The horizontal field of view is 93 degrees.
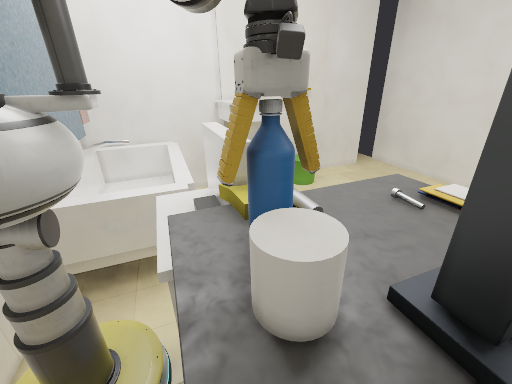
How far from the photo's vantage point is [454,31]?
2568 millimetres

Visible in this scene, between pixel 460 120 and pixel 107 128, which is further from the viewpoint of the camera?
pixel 460 120

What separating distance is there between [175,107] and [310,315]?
263.1cm

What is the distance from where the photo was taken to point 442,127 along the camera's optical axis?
282.8 cm

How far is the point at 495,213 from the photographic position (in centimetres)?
19.7

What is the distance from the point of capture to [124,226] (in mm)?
1295

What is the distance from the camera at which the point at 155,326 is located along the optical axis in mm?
1211

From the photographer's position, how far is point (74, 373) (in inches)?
24.97

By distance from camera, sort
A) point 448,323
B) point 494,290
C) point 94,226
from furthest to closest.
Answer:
point 94,226
point 448,323
point 494,290

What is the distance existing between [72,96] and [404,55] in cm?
381.2

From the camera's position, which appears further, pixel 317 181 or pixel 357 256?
pixel 317 181

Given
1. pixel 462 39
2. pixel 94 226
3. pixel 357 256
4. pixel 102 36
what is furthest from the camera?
pixel 462 39

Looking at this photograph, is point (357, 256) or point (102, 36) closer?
point (357, 256)

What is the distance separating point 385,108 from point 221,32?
249.7cm

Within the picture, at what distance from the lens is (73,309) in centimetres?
61.4

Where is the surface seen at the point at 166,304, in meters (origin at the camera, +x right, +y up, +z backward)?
(-0.492, -0.618, -1.333)

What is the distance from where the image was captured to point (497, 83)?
231.3 centimetres

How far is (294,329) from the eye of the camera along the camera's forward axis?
0.238 m

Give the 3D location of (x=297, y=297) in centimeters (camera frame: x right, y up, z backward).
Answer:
(3.8, -9.6, -22.1)

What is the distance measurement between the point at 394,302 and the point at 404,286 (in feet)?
0.071

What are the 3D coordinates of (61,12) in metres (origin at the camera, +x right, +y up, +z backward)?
(-0.350, 0.323, -0.437)

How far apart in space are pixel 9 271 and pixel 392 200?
83.8 cm

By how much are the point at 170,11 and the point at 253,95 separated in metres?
2.559
